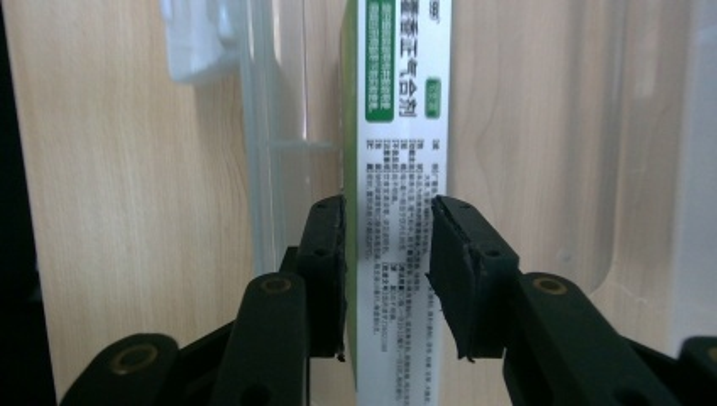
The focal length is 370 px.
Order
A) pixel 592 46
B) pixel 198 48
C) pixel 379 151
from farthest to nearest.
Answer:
pixel 592 46 > pixel 198 48 > pixel 379 151

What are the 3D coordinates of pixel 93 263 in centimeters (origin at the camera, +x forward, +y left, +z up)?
(20.4, 14.7, -3.4)

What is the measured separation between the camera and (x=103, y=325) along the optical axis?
20.9 centimetres

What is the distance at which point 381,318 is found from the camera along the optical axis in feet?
0.318

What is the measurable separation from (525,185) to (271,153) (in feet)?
0.463

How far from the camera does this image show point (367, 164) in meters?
0.091

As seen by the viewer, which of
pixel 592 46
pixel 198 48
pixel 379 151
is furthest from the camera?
pixel 592 46

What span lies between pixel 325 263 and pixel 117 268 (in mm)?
185

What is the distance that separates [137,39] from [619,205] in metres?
0.277

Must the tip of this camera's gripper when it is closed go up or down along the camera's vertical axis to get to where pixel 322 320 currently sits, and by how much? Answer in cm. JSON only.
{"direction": "down", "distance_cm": 1.8}

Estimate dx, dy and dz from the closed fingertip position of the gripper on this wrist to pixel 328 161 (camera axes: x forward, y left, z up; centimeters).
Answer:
(8.8, 2.5, 2.9)

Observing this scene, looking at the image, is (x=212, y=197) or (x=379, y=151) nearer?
(x=379, y=151)

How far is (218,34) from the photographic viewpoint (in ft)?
0.402

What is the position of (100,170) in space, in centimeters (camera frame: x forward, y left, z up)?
(19.7, 13.9, 1.8)

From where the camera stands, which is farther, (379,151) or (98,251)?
(98,251)

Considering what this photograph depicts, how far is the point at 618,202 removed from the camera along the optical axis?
0.207 meters

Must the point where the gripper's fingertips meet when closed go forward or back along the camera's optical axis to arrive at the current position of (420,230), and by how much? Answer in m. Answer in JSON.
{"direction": "back", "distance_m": 0.018}

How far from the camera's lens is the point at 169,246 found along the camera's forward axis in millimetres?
204

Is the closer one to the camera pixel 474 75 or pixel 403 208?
pixel 403 208

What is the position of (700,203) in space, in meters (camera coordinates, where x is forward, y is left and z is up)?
(0.209, -0.196, -0.001)

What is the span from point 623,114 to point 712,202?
2.96 inches

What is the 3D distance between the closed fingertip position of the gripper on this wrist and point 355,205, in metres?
0.022

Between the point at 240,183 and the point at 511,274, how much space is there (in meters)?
0.160

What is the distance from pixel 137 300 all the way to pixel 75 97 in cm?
11.4

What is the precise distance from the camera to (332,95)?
196 mm

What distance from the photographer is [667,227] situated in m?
0.210

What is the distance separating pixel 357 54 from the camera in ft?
0.338
